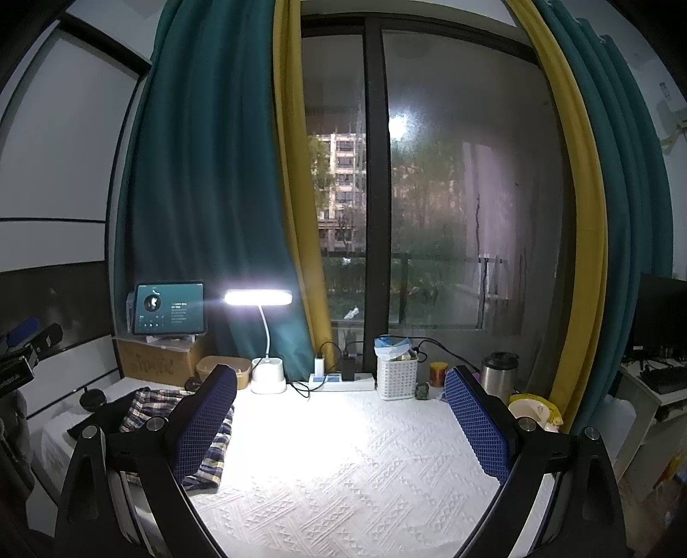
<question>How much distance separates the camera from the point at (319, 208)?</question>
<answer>746 mm.</answer>
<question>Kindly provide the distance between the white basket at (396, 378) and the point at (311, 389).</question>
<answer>223 mm.</answer>
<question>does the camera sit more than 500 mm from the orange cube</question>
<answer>I can't tell, because I don't see any orange cube.</answer>
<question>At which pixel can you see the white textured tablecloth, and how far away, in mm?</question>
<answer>(343, 464), 408 mm</answer>
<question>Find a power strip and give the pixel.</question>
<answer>(343, 380)</answer>
